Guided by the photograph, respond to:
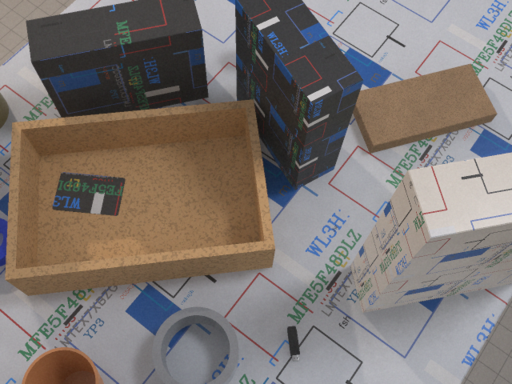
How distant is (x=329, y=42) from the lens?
61.0cm

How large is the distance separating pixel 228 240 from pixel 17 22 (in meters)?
1.33

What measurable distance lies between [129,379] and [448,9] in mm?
706

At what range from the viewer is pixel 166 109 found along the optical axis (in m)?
0.73

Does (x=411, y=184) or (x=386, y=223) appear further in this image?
(x=386, y=223)

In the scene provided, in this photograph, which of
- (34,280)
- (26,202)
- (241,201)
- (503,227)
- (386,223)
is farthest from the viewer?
(241,201)

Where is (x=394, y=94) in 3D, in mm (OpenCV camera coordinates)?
(193, -136, 809)

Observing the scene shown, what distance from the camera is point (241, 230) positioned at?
2.446ft

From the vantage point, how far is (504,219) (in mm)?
460

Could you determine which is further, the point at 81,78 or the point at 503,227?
the point at 81,78

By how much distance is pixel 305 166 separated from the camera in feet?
2.34

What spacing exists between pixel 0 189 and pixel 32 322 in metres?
0.19

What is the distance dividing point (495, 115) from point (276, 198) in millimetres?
327

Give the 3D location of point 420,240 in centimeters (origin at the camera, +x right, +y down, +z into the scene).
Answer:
(13.4, 3.9, 47.5)

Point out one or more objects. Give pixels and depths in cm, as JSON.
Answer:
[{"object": "plug", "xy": [294, 343], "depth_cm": 68.7}]

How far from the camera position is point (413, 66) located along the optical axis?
0.86 metres

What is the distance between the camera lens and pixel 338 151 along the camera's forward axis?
0.73 m

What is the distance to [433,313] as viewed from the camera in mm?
711
